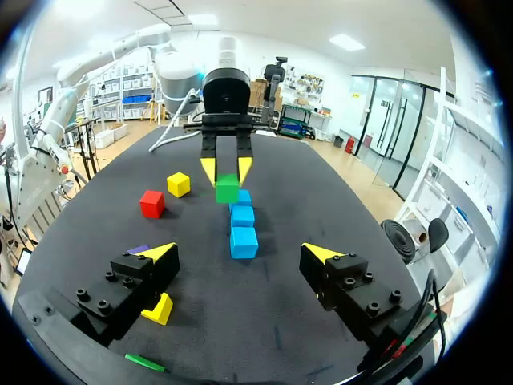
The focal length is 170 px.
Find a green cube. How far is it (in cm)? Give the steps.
Location: (227, 184)
Edges: (227, 174), (227, 202)
Apparent size = 202 - 174 = 28 px
Physical size: about 3.8 cm
Depth = focal length * physical size / apparent size = 170 * 3.8 / 28 = 23.1 cm
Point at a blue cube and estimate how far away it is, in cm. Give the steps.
Location: (243, 238)
Edges: (230, 243), (257, 243)
Apparent size = 257 - 230 = 27 px
Physical size: about 3.2 cm
Depth = focal length * physical size / apparent size = 170 * 3.2 / 27 = 20.1 cm
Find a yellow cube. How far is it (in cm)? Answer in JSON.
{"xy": [179, 182], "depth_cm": 27.3}
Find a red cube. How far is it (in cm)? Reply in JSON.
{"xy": [152, 200], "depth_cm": 22.2}
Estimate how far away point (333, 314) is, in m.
0.14
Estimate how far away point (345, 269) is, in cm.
5.9
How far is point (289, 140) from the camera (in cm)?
71.2
